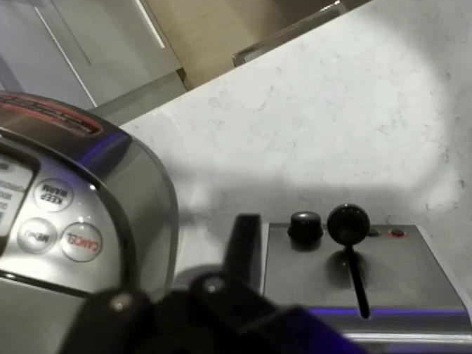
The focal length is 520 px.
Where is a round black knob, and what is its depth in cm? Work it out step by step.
Pixel: (349, 220)
Edges: (333, 210), (362, 239)
Size in the image = √((362 − 333)² + (239 − 210)²) = 41 px
Actual size ≈ 3.2 cm
Distance from the camera = focal length × actual size / size in the image = 520 × 3.2 / 41 = 40.6 cm
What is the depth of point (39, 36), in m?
0.640
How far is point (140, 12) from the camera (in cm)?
122.1
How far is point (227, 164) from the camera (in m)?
0.460
